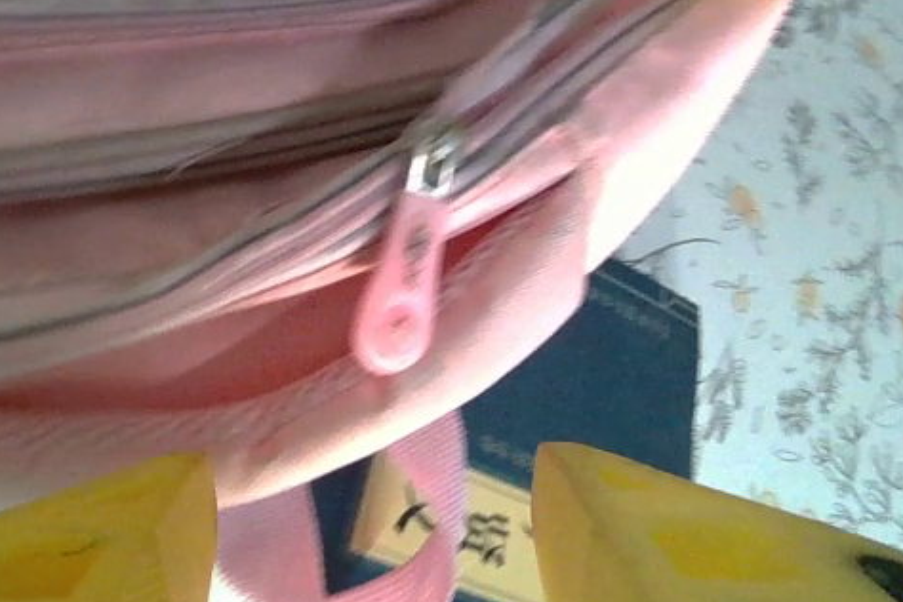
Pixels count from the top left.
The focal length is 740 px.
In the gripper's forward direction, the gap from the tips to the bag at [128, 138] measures 6.2 cm.
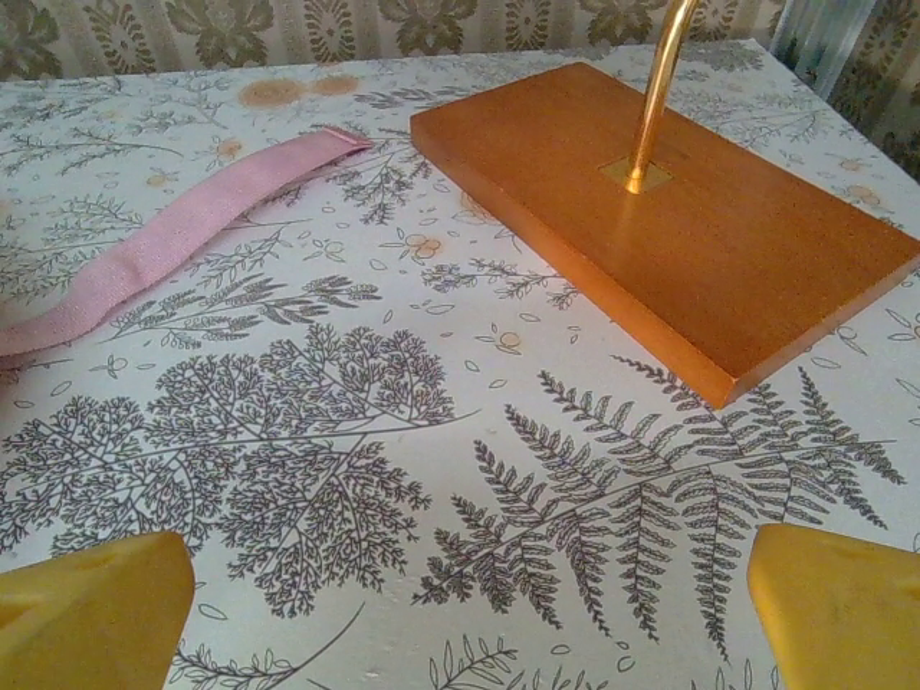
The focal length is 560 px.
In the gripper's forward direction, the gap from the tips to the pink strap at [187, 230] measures 18.1 cm.
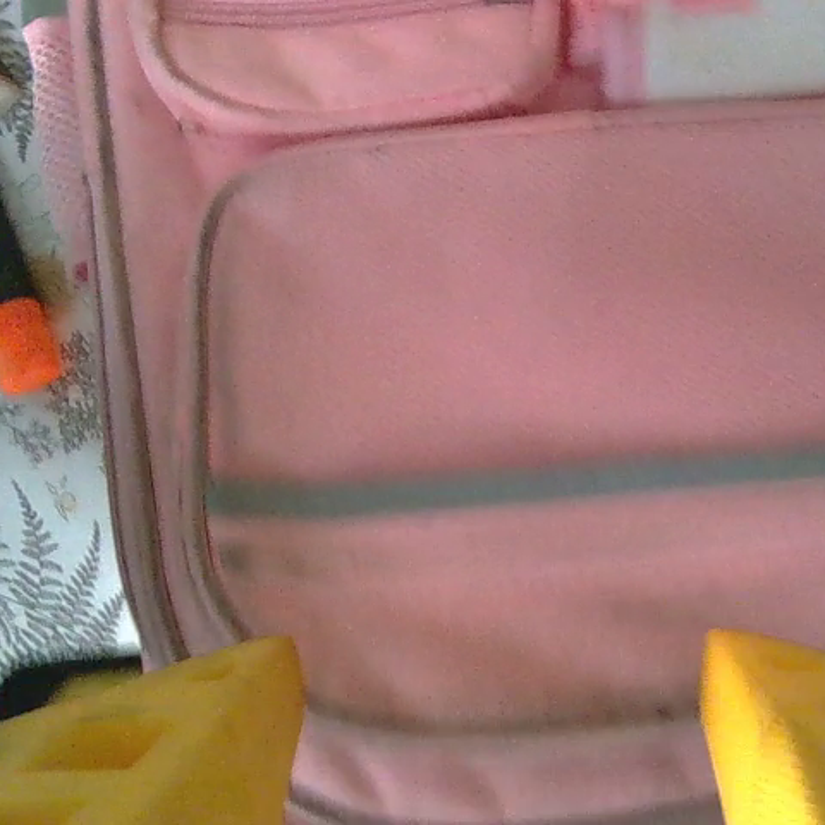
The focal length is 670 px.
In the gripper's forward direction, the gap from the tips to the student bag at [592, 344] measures 9.9 cm.
